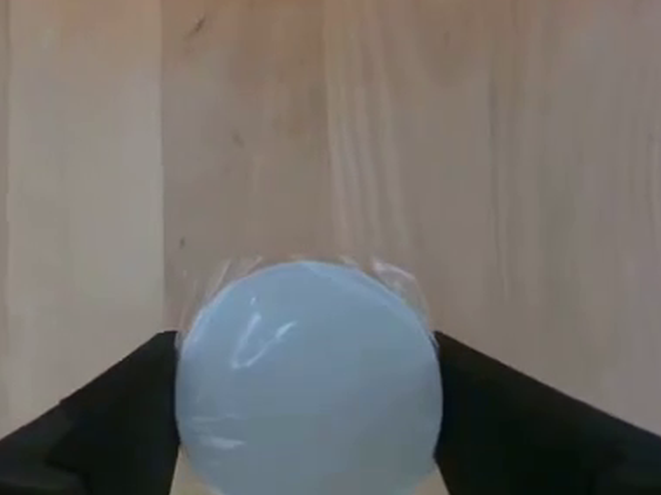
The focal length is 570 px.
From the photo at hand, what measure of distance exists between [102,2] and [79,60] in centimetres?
1.8

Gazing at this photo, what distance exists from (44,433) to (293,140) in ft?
0.376

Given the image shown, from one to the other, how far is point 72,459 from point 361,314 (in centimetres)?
5.0

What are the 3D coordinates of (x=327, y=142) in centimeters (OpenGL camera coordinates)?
(-0.2, 3.0, -16.2)

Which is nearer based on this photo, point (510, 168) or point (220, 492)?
point (220, 492)

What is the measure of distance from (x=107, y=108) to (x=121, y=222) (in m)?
0.034

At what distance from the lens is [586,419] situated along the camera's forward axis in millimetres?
74

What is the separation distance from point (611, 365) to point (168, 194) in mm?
131

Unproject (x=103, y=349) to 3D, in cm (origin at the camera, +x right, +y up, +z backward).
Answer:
(-6.4, -2.9, -15.2)

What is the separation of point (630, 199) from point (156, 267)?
13.3 cm

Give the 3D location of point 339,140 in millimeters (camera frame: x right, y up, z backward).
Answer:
(2, 30, -163)

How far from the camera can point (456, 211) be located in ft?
0.537

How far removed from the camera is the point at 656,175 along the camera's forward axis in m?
0.169

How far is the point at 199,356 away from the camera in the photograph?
0.297 ft

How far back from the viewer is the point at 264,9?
0.164 meters

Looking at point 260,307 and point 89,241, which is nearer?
point 260,307

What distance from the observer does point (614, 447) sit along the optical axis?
6.7 cm

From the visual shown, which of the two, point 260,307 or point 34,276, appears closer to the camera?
point 260,307

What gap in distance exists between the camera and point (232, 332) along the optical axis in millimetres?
91

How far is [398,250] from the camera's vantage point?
16.1 centimetres

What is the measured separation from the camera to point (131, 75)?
0.159 meters
